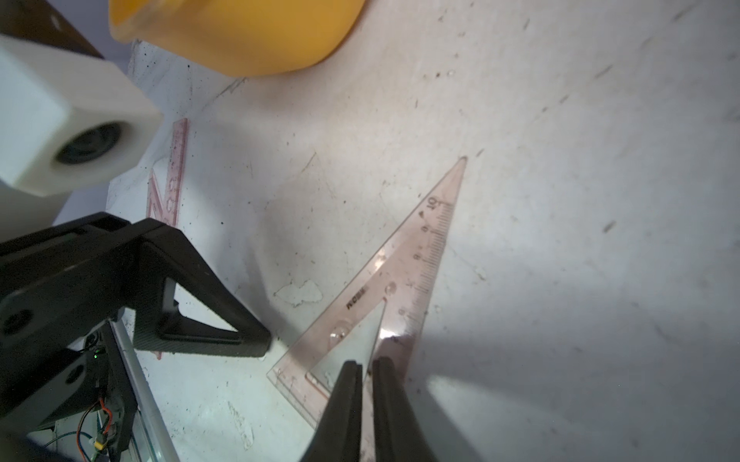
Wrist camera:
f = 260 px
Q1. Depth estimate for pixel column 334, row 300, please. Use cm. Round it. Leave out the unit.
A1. 12

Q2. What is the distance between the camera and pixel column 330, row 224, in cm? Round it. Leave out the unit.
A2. 12

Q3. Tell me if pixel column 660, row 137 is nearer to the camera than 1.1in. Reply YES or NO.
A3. NO

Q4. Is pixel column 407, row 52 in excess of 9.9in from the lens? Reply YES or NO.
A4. NO

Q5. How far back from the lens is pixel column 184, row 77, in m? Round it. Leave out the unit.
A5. 0.26

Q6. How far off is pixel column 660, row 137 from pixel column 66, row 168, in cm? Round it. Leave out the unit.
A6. 16

